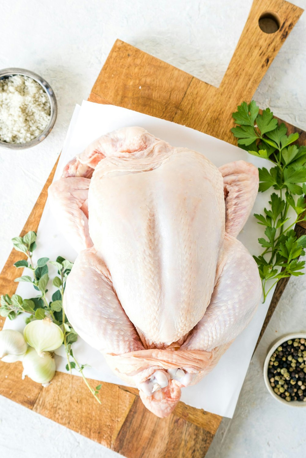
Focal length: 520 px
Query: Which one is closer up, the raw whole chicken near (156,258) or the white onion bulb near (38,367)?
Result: raw whole chicken
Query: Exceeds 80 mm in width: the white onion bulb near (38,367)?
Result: no
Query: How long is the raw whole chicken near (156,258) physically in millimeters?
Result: 253
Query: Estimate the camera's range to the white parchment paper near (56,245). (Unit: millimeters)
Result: 562
